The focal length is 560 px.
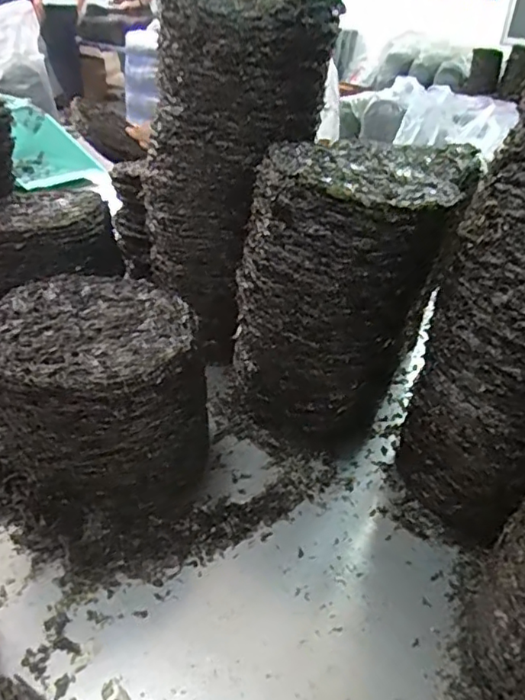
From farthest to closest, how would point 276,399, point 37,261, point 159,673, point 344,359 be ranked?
point 37,261, point 276,399, point 344,359, point 159,673

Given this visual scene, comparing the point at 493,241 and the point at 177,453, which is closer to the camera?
the point at 493,241

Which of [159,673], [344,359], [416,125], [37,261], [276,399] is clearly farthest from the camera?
[416,125]

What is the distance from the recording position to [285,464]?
2.088 feet

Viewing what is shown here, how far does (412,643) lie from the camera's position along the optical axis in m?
0.470

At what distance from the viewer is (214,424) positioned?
68.3 cm

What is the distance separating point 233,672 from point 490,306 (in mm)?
355

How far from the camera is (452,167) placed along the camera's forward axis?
27.30 inches

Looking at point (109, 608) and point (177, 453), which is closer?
point (109, 608)

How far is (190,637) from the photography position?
18.16 inches

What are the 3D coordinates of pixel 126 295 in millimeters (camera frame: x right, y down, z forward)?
(-139, -56, 568)

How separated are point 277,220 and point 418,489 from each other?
318mm

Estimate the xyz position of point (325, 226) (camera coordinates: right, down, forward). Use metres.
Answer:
(0.058, -0.114, 0.512)

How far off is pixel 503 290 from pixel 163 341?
0.288m

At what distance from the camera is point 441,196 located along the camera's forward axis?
1.775 ft

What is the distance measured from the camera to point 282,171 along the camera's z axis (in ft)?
1.719

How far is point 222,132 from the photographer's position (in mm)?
613

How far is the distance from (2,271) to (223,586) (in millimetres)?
571

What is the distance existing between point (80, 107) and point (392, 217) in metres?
0.819

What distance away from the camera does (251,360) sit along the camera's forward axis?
65.6cm

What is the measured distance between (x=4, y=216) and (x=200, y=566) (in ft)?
1.914

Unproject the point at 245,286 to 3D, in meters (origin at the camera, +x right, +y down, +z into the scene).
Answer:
(-0.019, -0.069, 0.604)

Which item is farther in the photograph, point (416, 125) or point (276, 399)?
point (416, 125)
